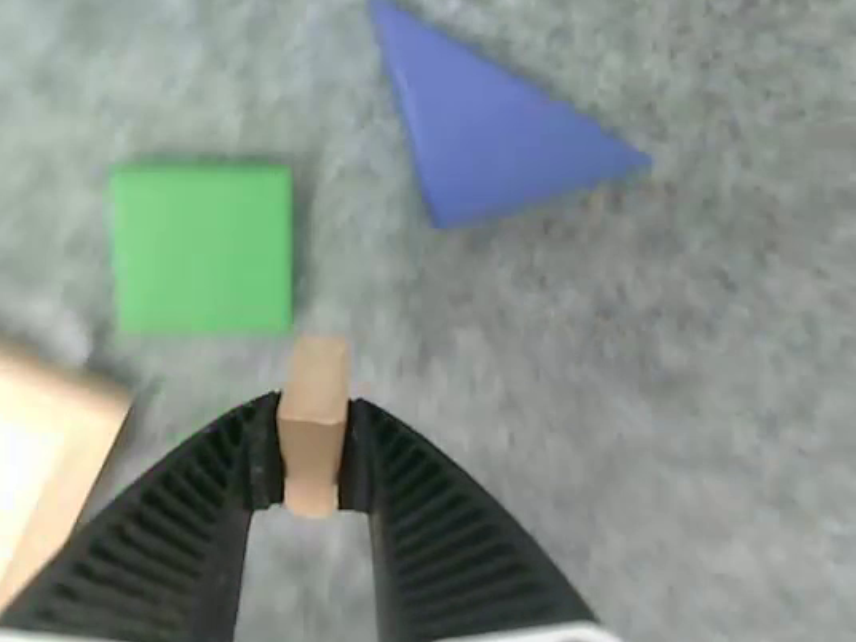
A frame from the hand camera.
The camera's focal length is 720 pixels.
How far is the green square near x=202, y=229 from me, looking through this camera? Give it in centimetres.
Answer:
14.7 cm
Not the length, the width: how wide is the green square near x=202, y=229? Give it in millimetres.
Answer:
36 mm
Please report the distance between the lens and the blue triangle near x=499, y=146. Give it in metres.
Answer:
0.149 m
